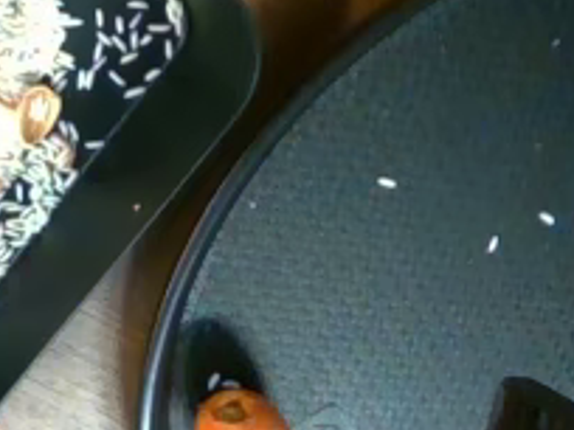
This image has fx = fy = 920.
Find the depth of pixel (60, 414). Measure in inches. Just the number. 13.1
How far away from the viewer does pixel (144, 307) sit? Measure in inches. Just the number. 12.8
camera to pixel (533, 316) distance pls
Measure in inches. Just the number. 15.1
